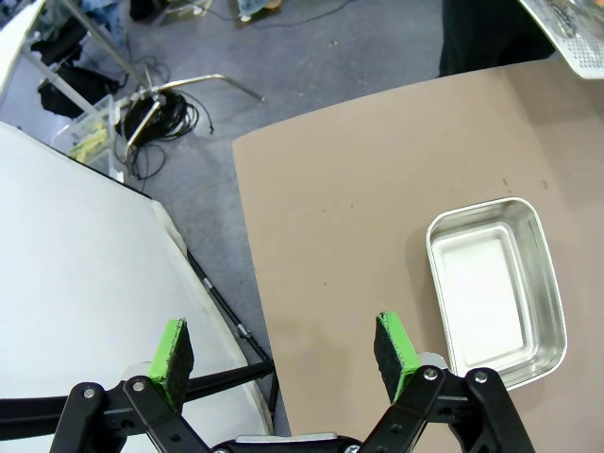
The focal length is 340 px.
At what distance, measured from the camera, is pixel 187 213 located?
1434 millimetres

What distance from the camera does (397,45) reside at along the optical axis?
1.467m

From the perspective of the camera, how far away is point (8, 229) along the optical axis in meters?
0.575

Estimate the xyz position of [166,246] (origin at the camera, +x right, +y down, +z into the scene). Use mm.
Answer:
(-547, 62, 1312)

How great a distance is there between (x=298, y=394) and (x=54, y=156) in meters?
1.082

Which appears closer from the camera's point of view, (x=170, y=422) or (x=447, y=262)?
(x=170, y=422)

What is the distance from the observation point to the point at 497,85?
0.393 meters

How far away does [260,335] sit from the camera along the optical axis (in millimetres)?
1229

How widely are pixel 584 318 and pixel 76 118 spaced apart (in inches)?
91.03

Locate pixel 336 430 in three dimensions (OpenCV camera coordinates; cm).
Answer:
(3.7, 21.4, 32.4)

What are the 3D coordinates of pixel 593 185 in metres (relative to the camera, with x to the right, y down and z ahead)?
(0.381, -0.060, 0.329)

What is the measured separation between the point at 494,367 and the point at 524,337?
4.8cm

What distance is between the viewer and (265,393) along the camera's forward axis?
45.41 inches

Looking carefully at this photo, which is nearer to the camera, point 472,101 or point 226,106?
point 472,101

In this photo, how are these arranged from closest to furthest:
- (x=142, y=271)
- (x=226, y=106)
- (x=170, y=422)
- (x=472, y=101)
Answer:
(x=170, y=422) < (x=472, y=101) < (x=142, y=271) < (x=226, y=106)

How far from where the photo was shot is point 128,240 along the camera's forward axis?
1.086 metres

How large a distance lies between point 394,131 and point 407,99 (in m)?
0.055

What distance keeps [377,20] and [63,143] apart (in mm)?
1917

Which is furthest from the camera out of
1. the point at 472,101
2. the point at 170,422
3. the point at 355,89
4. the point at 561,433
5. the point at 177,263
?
the point at 355,89

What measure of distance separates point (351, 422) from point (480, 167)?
32.7 cm

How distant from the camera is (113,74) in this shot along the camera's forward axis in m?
1.837

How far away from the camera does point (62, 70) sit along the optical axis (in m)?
1.470

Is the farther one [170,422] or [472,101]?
[472,101]
